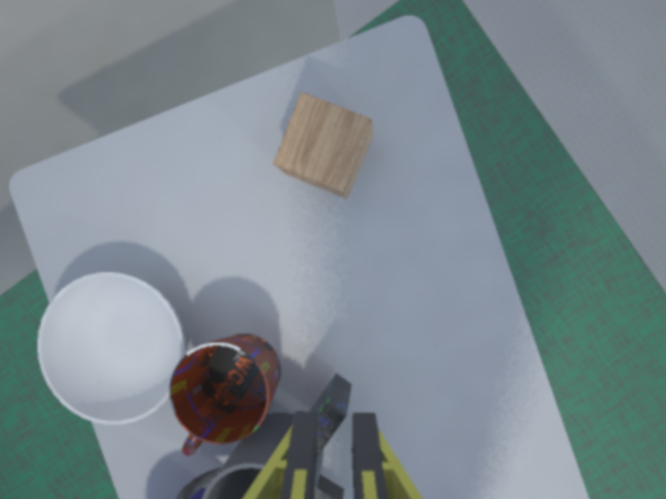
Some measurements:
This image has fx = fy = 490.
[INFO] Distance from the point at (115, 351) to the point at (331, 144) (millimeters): 272
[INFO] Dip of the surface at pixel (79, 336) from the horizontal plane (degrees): 42
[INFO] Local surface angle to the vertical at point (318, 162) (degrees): 90
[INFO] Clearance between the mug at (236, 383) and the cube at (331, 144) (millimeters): 137
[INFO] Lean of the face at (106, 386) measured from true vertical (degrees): 48
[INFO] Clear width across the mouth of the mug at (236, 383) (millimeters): 74
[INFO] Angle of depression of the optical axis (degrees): 85
